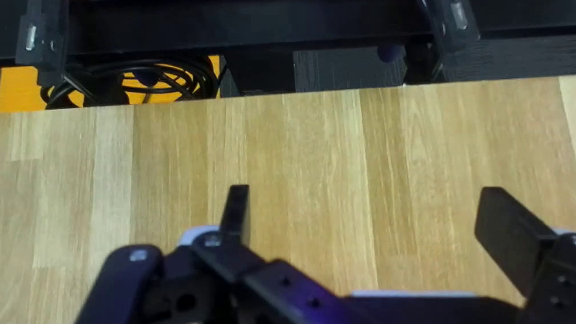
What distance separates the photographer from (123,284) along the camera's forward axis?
3.81 inches

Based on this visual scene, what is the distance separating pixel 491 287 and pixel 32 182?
0.319 m

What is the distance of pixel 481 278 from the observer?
270 mm

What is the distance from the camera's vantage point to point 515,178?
0.281 meters

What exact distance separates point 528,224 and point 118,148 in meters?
0.262

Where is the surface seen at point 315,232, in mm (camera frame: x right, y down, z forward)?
(19, 47, 282)

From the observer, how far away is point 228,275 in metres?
0.098

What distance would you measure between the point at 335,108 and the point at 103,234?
7.24 inches

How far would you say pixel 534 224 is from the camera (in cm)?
12.8

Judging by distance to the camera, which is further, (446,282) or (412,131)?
(412,131)

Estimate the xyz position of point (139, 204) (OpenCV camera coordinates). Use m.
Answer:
(-0.104, 0.030, 0.292)

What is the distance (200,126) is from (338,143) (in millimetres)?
100

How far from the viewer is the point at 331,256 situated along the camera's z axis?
0.278m

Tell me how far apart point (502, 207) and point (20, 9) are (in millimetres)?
350

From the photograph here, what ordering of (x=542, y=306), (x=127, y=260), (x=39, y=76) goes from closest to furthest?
(x=542, y=306) < (x=127, y=260) < (x=39, y=76)

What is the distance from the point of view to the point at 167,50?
0.994 ft

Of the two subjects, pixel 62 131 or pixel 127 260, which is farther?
pixel 62 131

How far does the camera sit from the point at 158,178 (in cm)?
29.5

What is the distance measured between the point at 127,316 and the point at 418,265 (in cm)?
22.4

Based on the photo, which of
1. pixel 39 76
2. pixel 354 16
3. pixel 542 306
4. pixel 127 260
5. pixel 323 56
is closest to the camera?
pixel 542 306

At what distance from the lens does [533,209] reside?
276 mm

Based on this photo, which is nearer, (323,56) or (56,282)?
(56,282)

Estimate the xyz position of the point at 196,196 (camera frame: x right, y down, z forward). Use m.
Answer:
(-0.064, 0.024, 0.291)
